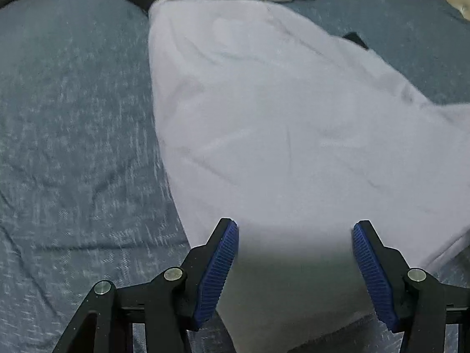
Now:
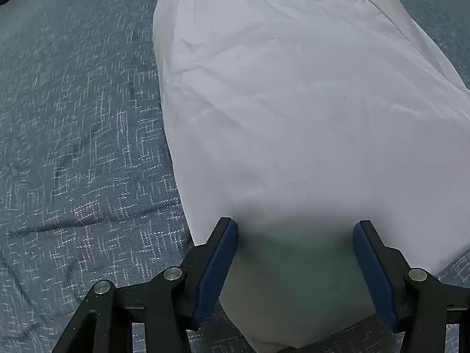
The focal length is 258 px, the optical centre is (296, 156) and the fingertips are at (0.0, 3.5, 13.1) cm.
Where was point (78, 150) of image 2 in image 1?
[114, 178]
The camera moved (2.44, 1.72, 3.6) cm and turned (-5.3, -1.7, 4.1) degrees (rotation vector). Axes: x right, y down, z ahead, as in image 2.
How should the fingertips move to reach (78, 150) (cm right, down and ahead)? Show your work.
In image 1: (114, 178)
Lens distortion: too large to triangulate
Depth by eye ≈ 15.0 cm
Right of the camera ≈ -17.3 cm
Down from the camera ≈ -0.4 cm
From the fingertips = (right, down, depth) - fingertips = (-17.3, -0.4, 15.0) - (0.0, 3.5, 13.1) = (-17.3, -3.9, 1.9) cm
Between the fingers? no
